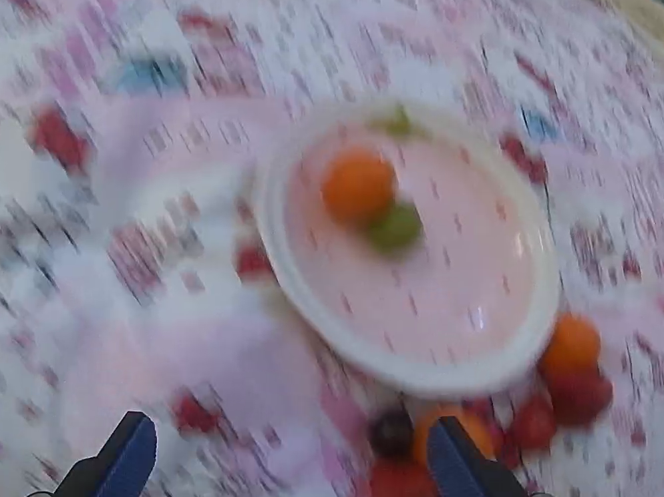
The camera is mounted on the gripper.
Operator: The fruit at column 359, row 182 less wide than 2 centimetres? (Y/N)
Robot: N
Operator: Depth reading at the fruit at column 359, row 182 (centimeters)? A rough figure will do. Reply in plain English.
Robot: Close to 21 centimetres.
